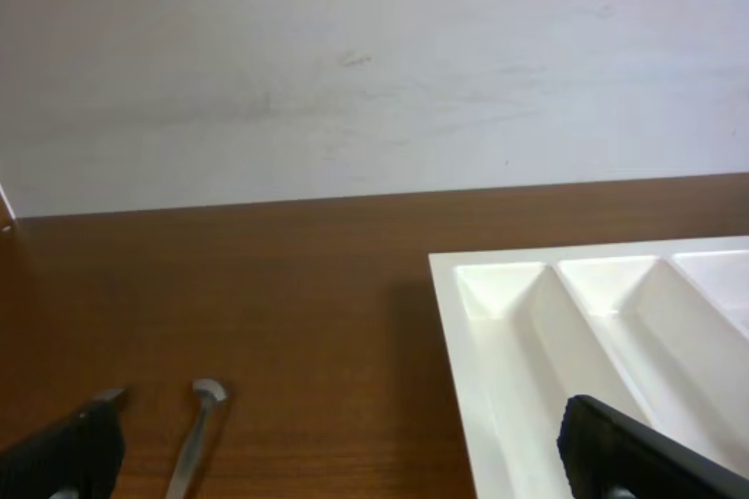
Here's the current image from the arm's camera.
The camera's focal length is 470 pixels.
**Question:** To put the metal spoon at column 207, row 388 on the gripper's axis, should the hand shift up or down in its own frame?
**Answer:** Down

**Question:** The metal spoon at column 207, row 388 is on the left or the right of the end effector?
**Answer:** Left

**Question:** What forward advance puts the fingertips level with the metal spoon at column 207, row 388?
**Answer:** 19.0 cm

